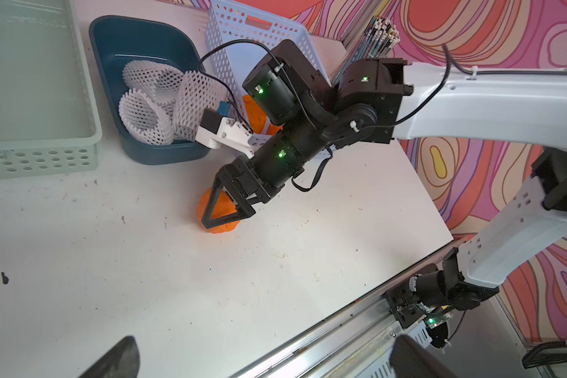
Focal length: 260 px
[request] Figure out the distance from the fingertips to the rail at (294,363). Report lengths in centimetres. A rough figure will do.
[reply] 34 cm
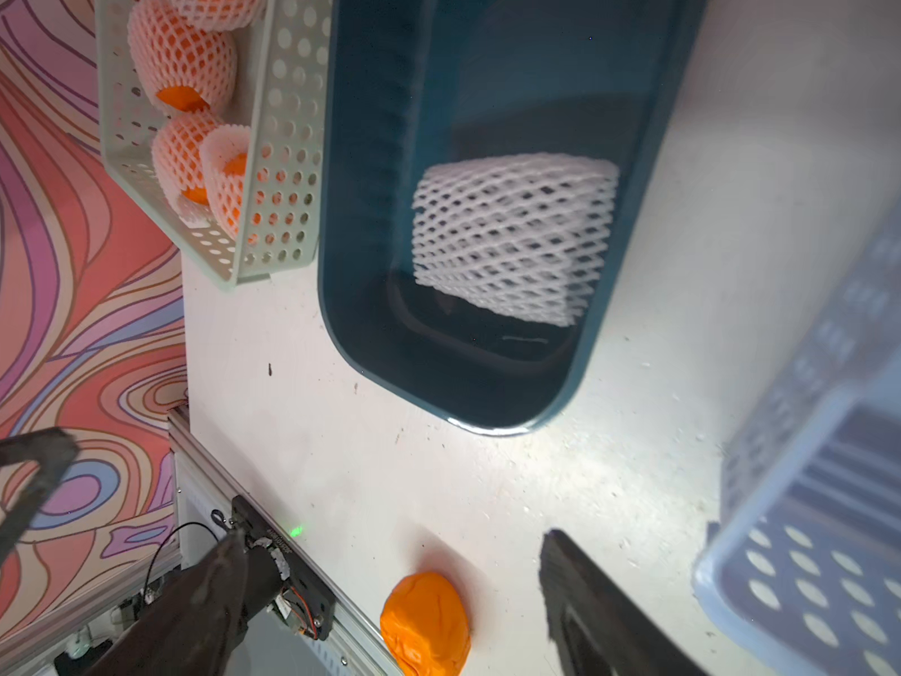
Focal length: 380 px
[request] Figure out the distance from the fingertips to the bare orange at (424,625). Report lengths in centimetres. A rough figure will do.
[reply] 25 cm
